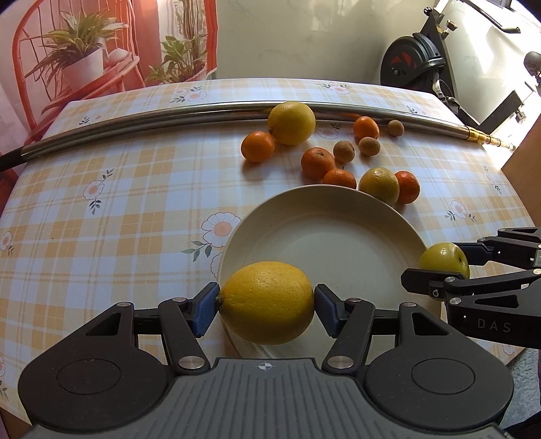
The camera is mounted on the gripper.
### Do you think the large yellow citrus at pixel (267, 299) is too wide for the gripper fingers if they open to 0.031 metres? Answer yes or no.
Yes

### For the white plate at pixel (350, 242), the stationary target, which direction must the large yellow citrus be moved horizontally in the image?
Right

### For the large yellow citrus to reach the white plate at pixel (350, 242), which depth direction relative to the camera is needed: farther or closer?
Farther

